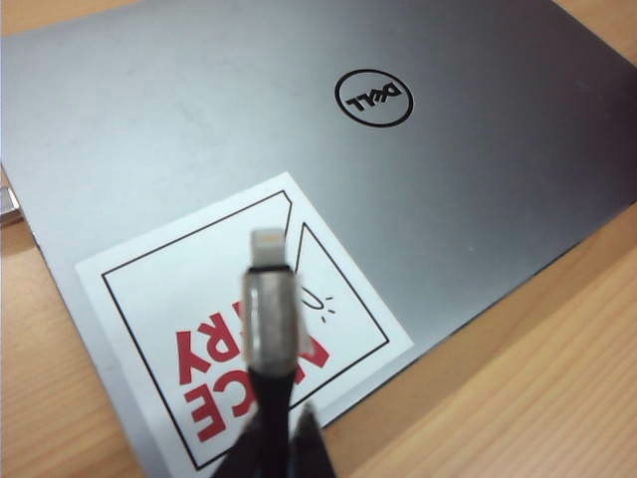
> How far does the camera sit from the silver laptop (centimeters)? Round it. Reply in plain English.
Along the camera's viewing axis, the silver laptop is 22 cm out.
